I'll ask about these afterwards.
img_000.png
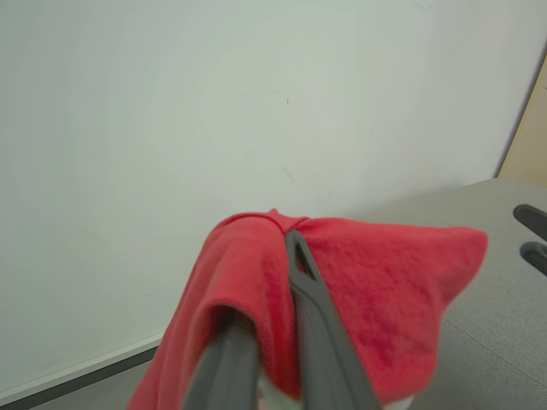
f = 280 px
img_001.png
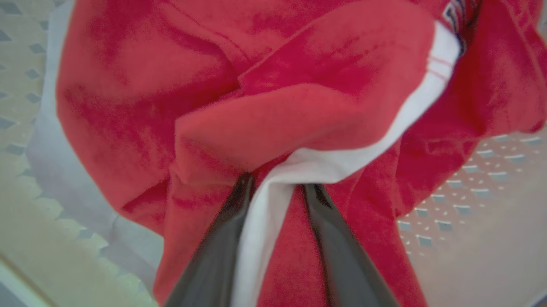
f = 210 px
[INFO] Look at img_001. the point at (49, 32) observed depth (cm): 10
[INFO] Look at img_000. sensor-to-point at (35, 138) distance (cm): 40
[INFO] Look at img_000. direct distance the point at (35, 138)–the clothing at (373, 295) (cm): 51
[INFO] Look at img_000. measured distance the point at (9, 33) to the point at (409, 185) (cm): 111
